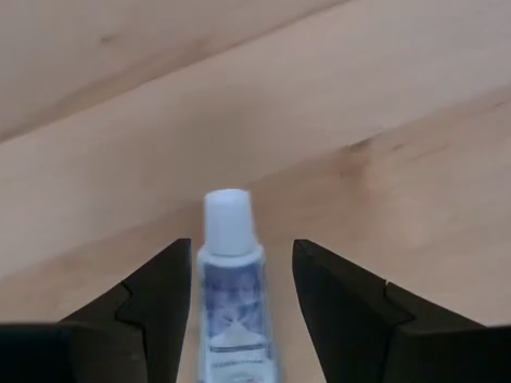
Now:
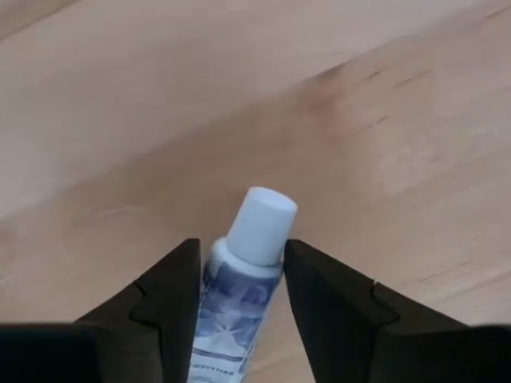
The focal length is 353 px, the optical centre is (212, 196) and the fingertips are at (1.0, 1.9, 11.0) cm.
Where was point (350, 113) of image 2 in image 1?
[378, 178]
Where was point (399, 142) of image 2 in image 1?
[421, 203]
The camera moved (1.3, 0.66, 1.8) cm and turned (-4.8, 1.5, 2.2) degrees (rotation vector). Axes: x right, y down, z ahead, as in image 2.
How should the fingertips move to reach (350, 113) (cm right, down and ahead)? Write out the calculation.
In image 1: (378, 178)
Lens distortion: small
With the camera's turn undone = (378, 178) rotated by (4.8, -1.5, -2.2) degrees = (367, 142)
Shift in y = 142 - 113 = 29 px
Pixels from centre = 142 - 196 = -54 px
Depth = (focal length * move down - pixels from centre * move ahead) / shift = (353 * 0.66 - (-54) * 1.8) / 29 = (232.98 - (-97.2)) / 29 = 330.18 / 29 = 11.4 cm
Right of the camera = (x - centre x) * depth / focal length = (350 - 212) * 11.4 / 353 = 4.5 cm
Down from the camera = (y - centre y) * depth / focal length = (113 - 196) * 11.4 / 353 = -2.7 cm
From the fingertips = (right, down, depth) - fingertips = (4.5, -2.7, 11.4) - (1.0, 1.9, 11.0) = (3.5, -4.6, 0.4) cm
Between the fingers? no
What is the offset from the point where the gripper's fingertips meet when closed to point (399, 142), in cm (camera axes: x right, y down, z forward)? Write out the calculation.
In image 1: (421, 203)
Lens distortion: small
With the camera's turn undone = (421, 203) rotated by (4.8, -1.5, -2.2) degrees = (409, 166)
Shift in y = 166 - 142 = 24 px
Pixels from centre = 166 - 196 = -30 px
Depth = (focal length * move down - pixels from centre * move ahead) / shift = (353 * 0.66 - (-30) * 1.8) / 24 = (232.98 - (-54)) / 24 = 286.98 / 24 = 12.0 cm
Right of the camera = (x - centre x) * depth / focal length = (399 - 212) * 12.0 / 353 = 6.4 cm
Down from the camera = (y - centre y) * depth / focal length = (142 - 196) * 12.0 / 353 = -1.8 cm
From the fingertips = (right, down, depth) - fingertips = (6.4, -1.8, 12.0) - (1.0, 1.9, 11.0) = (5.4, -3.7, 1.0) cm
Between the fingers? no
